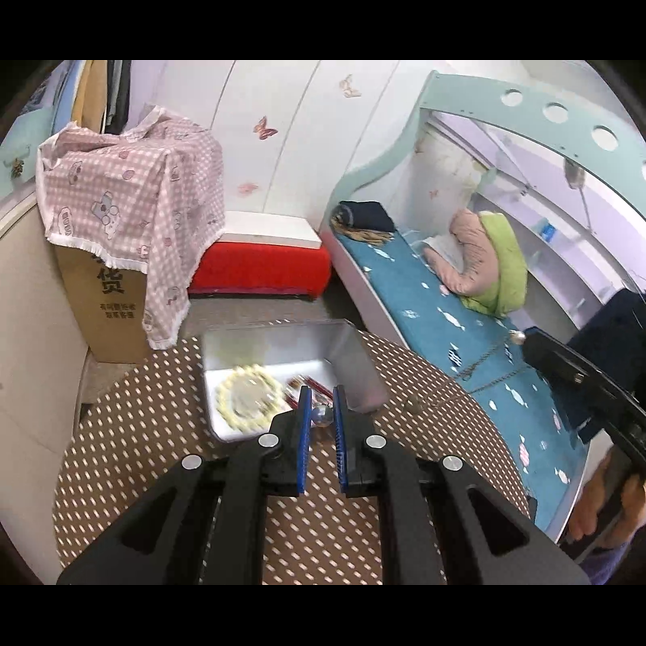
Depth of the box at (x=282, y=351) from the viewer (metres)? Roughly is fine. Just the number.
0.25

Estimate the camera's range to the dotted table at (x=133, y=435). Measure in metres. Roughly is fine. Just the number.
0.16

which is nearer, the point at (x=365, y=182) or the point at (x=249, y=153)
point at (x=249, y=153)

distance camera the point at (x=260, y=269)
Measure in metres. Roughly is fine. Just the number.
1.21

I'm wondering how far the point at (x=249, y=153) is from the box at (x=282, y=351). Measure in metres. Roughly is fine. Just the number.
1.28

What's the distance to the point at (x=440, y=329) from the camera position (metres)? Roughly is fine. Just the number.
1.00

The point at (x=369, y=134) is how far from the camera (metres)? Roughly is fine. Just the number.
1.10

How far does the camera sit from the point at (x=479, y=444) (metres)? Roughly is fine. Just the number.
0.28

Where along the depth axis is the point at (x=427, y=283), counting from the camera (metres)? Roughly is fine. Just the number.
1.27

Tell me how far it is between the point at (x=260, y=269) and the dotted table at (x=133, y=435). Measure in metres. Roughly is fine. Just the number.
1.13

